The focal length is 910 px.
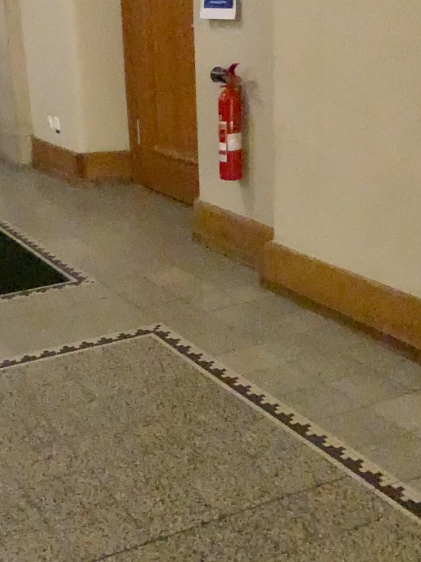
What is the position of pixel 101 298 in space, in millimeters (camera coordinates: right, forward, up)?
(-475, 3962, -73)

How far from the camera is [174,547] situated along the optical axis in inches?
87.4

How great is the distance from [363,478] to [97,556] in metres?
0.76

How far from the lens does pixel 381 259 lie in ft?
11.0

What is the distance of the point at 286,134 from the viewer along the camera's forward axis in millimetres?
3730

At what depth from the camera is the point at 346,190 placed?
3.46 meters

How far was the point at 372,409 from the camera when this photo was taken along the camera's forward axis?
114 inches

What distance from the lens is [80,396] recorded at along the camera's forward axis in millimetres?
3023

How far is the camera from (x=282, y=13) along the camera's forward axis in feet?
11.8

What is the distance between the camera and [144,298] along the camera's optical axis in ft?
13.0

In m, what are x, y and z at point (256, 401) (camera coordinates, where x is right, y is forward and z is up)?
(0.15, 2.98, -0.39)

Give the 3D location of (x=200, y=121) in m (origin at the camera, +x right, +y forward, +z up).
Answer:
(-0.05, 4.58, 0.79)

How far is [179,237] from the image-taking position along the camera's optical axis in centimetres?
479
